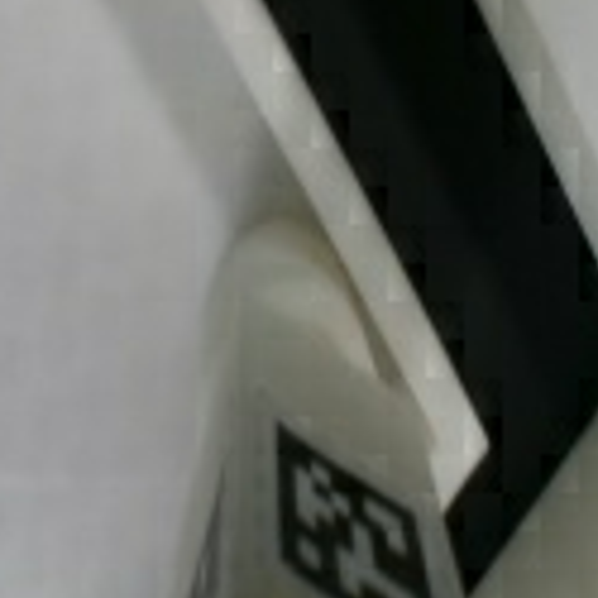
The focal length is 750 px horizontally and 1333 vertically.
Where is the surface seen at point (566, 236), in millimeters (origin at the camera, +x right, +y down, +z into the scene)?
(56, -7, 161)

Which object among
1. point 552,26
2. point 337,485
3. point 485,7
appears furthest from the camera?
point 485,7

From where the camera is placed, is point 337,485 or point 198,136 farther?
point 198,136

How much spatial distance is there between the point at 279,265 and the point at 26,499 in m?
0.06

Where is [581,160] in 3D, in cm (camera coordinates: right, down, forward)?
(5.1, -1.4, 13.8)

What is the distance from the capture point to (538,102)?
14.5 cm

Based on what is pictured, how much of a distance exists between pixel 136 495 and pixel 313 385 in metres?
0.06

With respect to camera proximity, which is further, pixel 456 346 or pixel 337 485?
pixel 456 346

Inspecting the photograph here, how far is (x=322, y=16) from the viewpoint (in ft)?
0.49

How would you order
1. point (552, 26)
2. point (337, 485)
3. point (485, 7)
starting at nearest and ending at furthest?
point (337, 485) → point (552, 26) → point (485, 7)

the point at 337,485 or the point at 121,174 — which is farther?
the point at 121,174

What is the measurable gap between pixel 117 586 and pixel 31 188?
51 millimetres

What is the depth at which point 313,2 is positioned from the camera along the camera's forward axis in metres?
0.15

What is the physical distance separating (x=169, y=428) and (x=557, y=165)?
0.09 metres

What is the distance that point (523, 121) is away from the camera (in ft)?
0.51

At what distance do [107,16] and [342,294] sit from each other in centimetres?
5.3

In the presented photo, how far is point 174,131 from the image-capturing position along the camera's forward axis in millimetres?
148

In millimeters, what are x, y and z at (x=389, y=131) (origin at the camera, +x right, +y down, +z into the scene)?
(18, -19, 154)

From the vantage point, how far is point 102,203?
0.15 meters

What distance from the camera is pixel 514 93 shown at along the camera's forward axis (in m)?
0.15

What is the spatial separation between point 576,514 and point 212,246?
0.273ft

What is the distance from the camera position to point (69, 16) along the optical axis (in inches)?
5.62

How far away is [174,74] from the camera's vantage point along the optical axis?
0.480 feet
